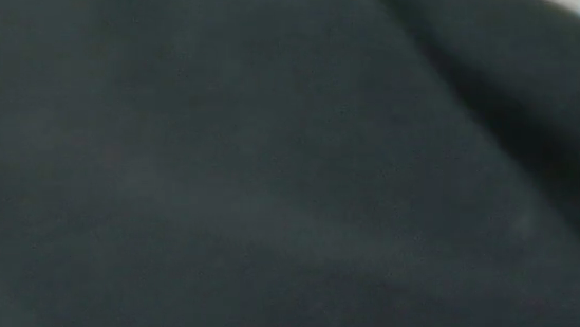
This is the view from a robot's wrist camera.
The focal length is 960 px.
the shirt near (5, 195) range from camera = 0.19 metres
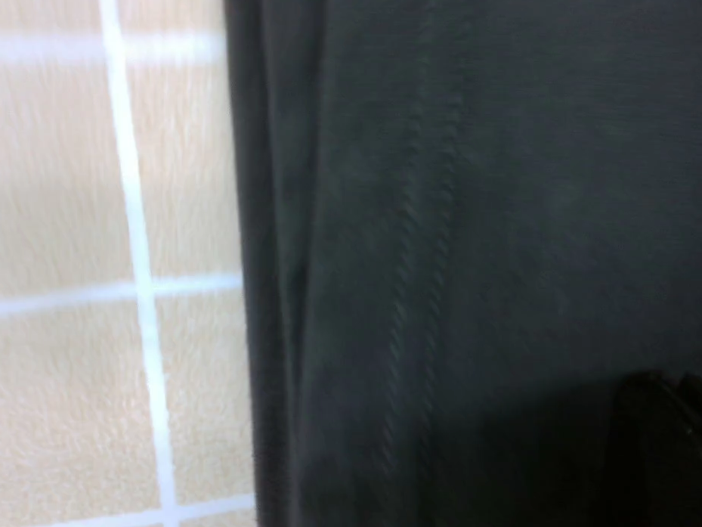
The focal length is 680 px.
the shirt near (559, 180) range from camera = 0.11 metres
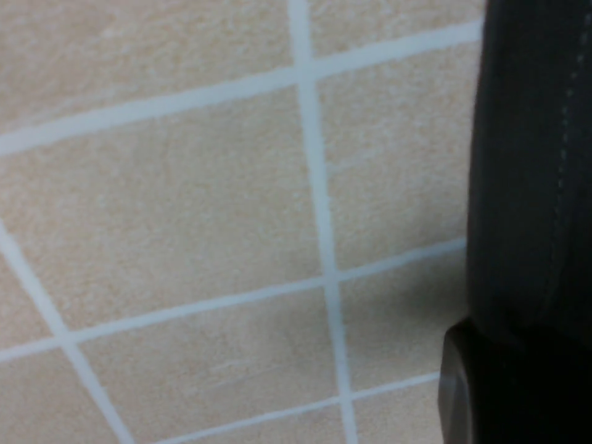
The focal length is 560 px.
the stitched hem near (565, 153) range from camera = 0.09 metres
